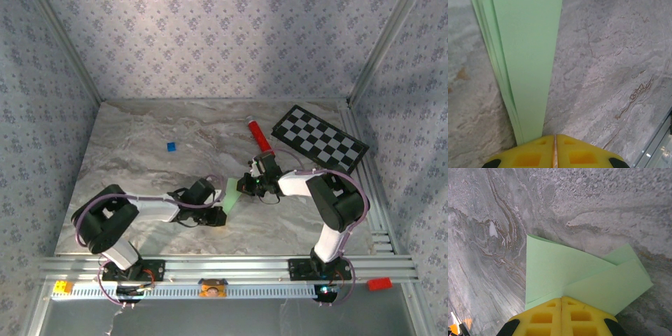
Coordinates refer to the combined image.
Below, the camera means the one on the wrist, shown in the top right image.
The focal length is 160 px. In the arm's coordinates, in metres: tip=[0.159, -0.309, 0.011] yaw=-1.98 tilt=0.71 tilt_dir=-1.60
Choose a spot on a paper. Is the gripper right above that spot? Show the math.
Paper: pixel (527, 48)
Where the gripper would land: (552, 142)
Error right in the picture ~ -0.015 m
Error up in the picture ~ 0.055 m
Picture right, in the arm's axes = (cos(yaw), sin(yaw)) = (cos(-1.98), sin(-1.98)) = (-0.398, -0.917)
Picture up, in the arm's axes = (-sin(yaw), cos(yaw)) = (0.917, -0.398)
Move = error right * picture right + error up * picture up = -0.015 * (-0.398, -0.917) + 0.055 * (0.917, -0.398) = (0.056, -0.008) m
New position = tip + move = (0.159, -0.309) + (0.056, -0.008) = (0.215, -0.317) m
Distance to move = sqrt(0.056**2 + (-0.008)**2) = 0.057 m
Lined up (within 0.02 m)? 0.057 >= 0.02, so no
